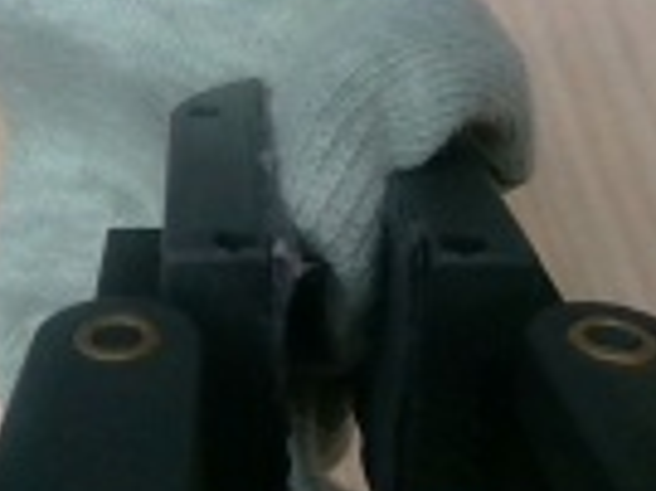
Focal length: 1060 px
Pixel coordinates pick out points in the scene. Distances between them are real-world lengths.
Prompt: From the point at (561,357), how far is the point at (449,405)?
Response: 0.5 inches

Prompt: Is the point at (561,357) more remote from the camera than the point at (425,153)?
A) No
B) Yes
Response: A) No

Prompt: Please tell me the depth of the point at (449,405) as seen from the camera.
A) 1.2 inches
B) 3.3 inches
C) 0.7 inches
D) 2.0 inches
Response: B) 3.3 inches

